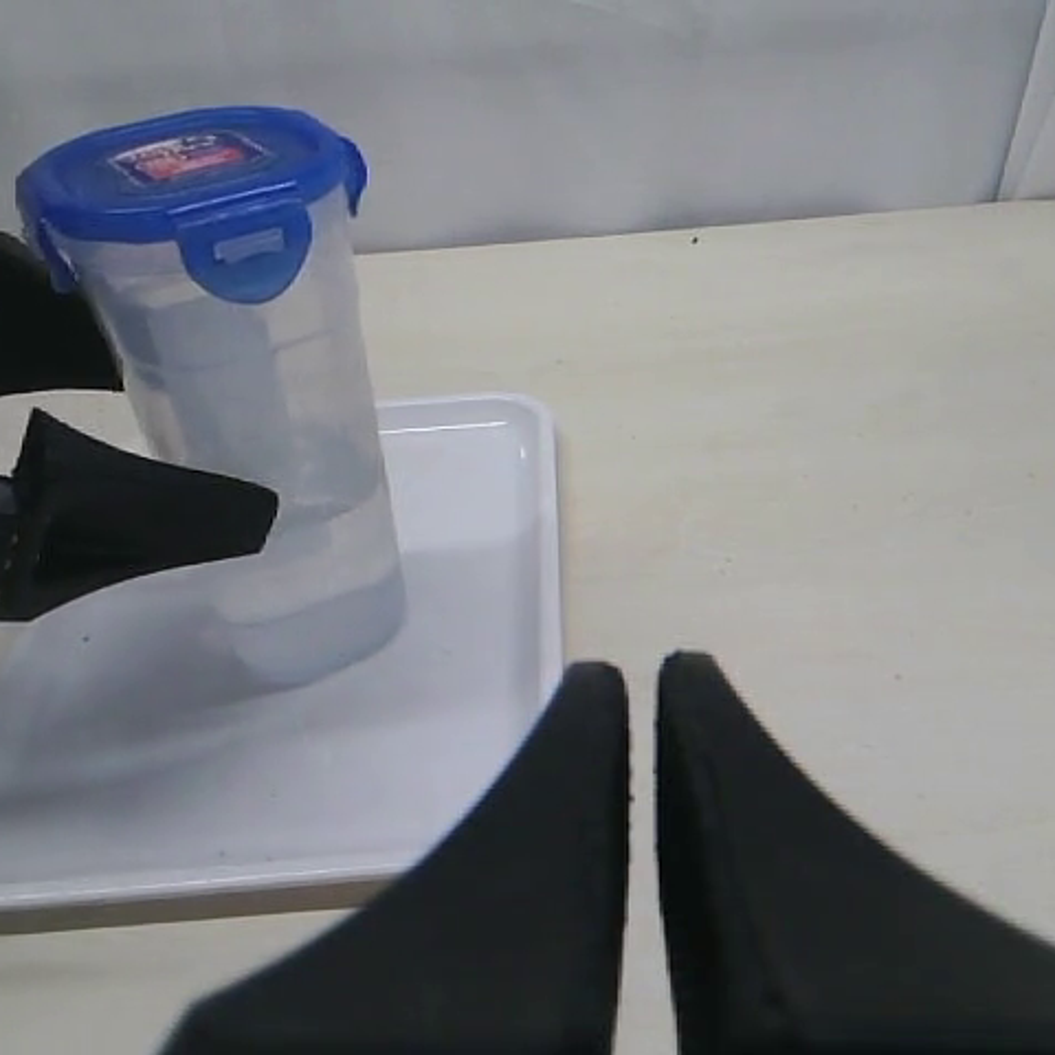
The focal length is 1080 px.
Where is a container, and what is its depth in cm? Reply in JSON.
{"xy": [196, 225], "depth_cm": 27.6}
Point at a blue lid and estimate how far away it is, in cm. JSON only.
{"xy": [220, 181], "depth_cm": 28.6}
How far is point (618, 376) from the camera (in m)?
0.555
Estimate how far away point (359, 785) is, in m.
0.347
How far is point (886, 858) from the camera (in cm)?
7.5
